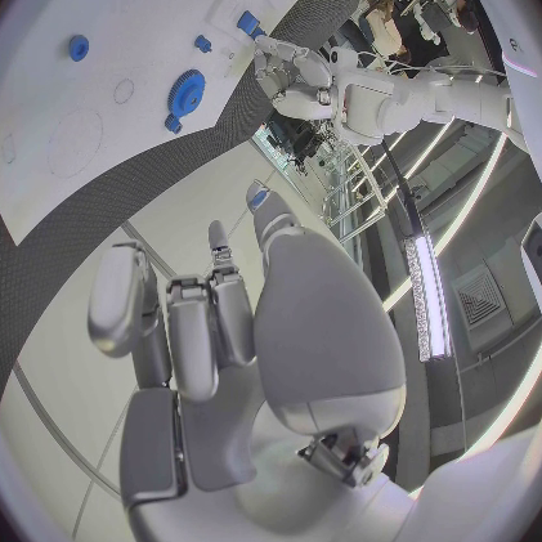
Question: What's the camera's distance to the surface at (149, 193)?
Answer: ~30.1 cm

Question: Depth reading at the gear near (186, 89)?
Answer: ~16.1 cm

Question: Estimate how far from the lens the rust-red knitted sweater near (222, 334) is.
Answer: I can't see the rust-red knitted sweater here.

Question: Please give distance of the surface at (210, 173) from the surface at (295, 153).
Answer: ~127.4 cm

